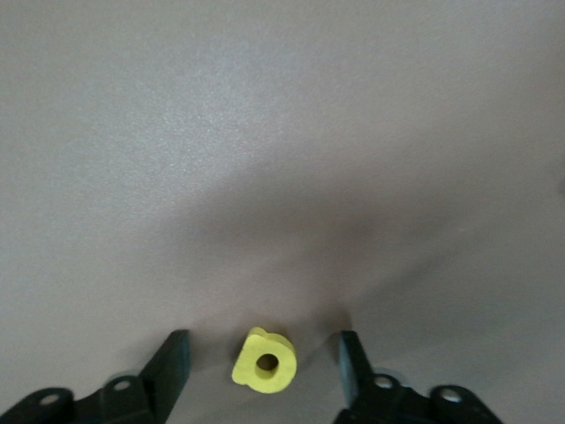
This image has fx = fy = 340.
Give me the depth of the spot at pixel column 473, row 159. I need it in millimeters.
142
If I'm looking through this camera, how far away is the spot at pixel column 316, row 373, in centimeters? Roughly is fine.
15
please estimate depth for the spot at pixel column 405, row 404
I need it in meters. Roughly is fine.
0.11
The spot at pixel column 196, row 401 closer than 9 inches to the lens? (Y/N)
Y.
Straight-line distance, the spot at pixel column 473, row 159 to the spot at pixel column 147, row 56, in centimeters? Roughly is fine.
14
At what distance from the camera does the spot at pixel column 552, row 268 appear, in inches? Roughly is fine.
6
